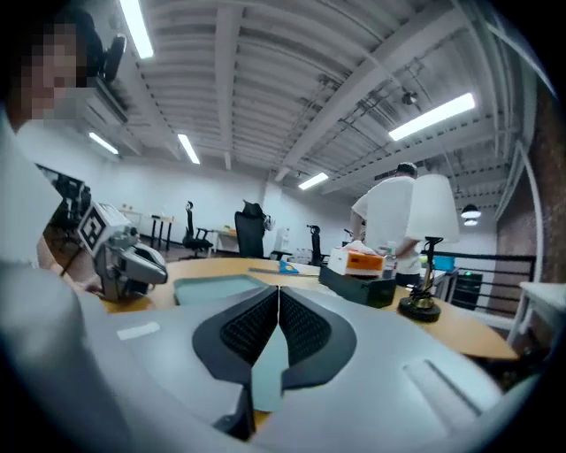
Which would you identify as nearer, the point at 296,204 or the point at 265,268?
the point at 265,268

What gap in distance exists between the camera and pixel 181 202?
3478mm

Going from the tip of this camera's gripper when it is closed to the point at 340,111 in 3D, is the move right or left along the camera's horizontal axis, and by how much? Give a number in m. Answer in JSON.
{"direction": "right", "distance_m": 0.839}

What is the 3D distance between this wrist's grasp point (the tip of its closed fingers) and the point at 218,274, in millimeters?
392

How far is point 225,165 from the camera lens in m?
4.016

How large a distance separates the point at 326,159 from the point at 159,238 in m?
5.009

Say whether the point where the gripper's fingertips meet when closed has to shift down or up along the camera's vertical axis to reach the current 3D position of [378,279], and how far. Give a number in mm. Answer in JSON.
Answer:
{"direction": "down", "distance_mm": 120}

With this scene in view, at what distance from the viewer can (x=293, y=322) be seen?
85mm

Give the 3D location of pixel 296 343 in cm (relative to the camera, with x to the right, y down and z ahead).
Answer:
(1.2, 8.8, 7.7)

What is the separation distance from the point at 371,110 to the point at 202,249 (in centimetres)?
402.7

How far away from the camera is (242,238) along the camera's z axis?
1.292 m

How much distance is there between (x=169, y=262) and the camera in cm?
213.1

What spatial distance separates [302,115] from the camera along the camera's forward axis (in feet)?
6.450

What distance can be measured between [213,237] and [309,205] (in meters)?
3.485

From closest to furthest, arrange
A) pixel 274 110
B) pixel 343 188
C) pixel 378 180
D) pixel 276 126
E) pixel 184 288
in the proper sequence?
pixel 184 288 < pixel 274 110 < pixel 276 126 < pixel 378 180 < pixel 343 188

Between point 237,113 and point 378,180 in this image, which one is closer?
point 237,113

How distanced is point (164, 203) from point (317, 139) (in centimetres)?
439.2

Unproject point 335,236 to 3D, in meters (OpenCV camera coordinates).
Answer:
(2.187, 0.581, 5.033)

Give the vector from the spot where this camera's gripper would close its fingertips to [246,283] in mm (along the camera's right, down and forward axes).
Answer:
(-99, 139, 282)

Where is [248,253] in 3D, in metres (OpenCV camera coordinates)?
(-0.318, 0.321, 1.321)

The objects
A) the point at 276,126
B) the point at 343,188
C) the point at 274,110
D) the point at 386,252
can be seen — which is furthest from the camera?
the point at 343,188

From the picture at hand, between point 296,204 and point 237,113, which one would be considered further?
point 296,204

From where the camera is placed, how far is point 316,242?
7.589 ft

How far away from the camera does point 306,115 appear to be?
6.456 ft

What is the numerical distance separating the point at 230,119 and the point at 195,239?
7.924 feet

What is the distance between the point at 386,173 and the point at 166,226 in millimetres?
6311

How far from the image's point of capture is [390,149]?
219.1cm
